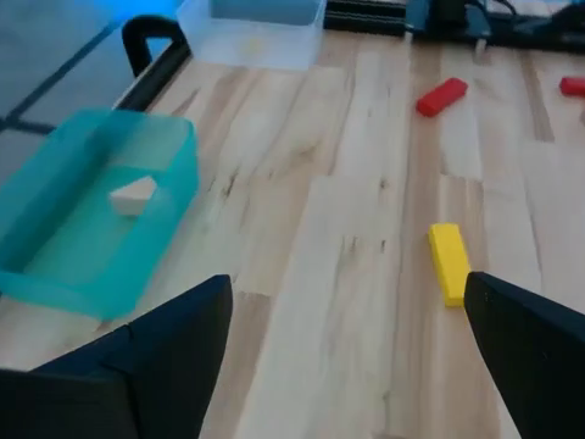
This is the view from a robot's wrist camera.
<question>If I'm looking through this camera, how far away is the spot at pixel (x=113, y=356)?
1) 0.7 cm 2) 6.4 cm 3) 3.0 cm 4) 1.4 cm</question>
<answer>2</answer>
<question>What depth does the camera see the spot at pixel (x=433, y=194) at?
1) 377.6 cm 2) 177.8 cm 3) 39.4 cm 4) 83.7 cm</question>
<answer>3</answer>
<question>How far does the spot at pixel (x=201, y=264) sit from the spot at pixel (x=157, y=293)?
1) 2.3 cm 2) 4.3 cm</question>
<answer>2</answer>
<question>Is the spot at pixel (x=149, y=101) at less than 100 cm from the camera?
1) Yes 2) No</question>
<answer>1</answer>
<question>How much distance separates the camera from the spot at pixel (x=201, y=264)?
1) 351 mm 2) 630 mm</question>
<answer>1</answer>
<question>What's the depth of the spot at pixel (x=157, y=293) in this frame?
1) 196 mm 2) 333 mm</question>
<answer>2</answer>
